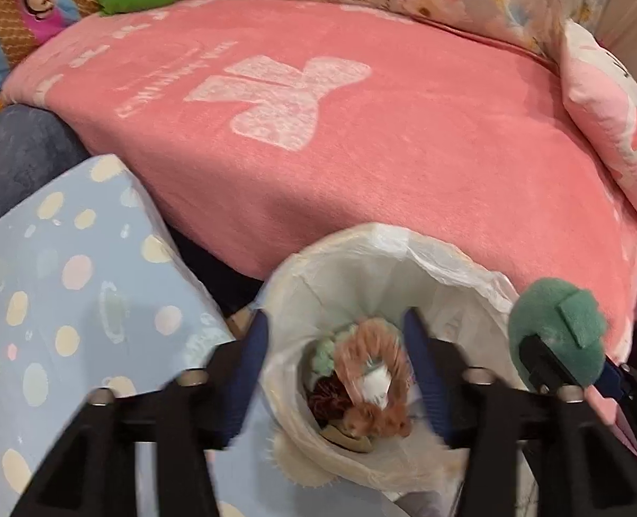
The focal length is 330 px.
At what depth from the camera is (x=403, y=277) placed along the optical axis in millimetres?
356

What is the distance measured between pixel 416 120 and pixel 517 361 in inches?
13.91

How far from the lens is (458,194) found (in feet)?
1.114

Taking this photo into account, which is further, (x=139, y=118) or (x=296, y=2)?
(x=296, y=2)

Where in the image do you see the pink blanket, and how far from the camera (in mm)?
(386, 161), 361 mm

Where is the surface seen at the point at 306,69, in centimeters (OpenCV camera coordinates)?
(-2.2, -30.8, 47.0)

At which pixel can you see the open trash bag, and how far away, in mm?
[439,256], 307 mm

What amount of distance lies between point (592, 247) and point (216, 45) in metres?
0.730

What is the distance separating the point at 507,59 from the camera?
57.4 cm

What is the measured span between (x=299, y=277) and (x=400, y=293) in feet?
0.480

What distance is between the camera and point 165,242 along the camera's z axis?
1.157 feet

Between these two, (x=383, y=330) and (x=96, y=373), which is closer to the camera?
(x=96, y=373)

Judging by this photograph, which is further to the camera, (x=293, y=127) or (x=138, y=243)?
(x=293, y=127)

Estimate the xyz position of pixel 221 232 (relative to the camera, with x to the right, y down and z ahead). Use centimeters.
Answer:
(-14.3, -3.7, 46.4)

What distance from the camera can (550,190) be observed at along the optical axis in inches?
13.78

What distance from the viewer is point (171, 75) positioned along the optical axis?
456 millimetres

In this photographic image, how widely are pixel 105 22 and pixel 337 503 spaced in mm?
1249

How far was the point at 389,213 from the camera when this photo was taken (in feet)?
1.068

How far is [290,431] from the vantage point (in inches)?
8.98
